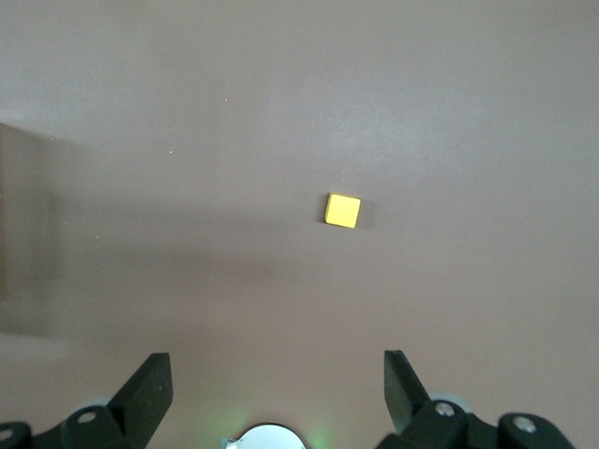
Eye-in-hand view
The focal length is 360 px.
> please estimate depth for the spot at (391, 102)
I need it in cm. Return JSON.
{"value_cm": 62.9}
> Is the spot at (346, 184) less than 100 cm away from where the picture was taken? Return JSON.
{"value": true}
> quick check: the spot at (130, 346) or the spot at (551, 133) closer to cam? Return JSON.
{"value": "spot at (551, 133)"}
> Work out whether the spot at (141, 398) or the spot at (242, 113) is the more distant one. Return JSON.
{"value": "spot at (242, 113)"}
> Estimate how far from the lens the spot at (534, 358) is. I need it in cm. Return JSON.
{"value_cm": 70.0}
